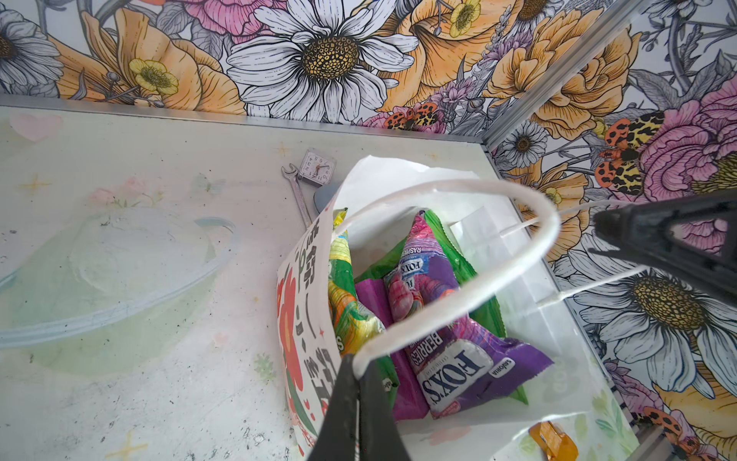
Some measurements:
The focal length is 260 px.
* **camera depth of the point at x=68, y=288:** 0.299 metres
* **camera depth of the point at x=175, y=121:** 0.441 metres
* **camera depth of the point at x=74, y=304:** 0.294 metres
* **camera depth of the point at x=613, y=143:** 0.573 metres
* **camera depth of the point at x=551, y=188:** 0.689 metres
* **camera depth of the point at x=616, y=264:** 0.583 metres
